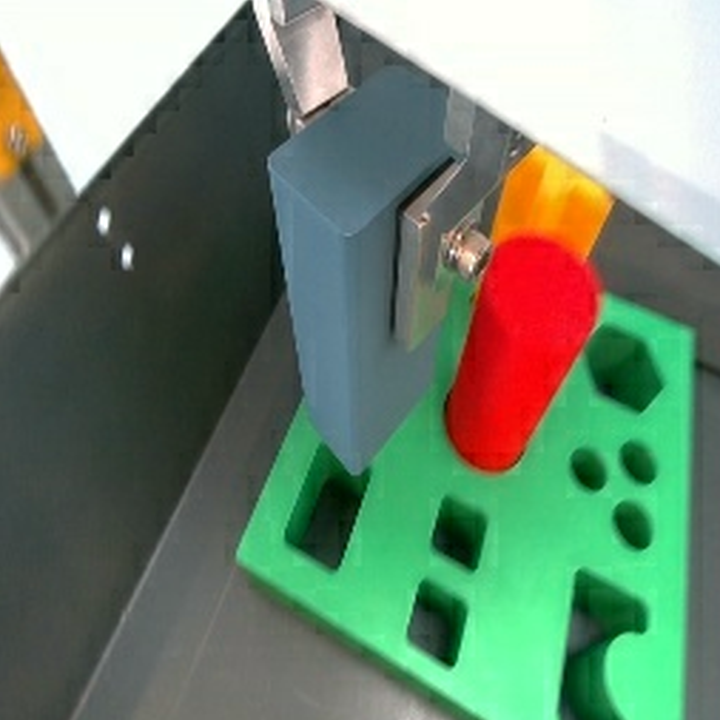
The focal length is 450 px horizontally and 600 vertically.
What distance separates the surface at x=305, y=286 from the camera, in cm? Answer: It's about 13.0 cm away.
Estimate the distance between the camera and the surface at x=240, y=385. Use cm. Answer: That's 34.4 cm.
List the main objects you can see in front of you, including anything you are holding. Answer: Blue-grey block, red cylinder, orange-yellow piece, green board with holes
Depth check: which is nearer the camera, the surface at x=140, y=599 or the slab at x=328, y=271? Answer: The slab at x=328, y=271 is in front.
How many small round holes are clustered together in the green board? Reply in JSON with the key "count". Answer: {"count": 3}
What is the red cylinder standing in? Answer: The red cylinder is standing in a hole in the green board.
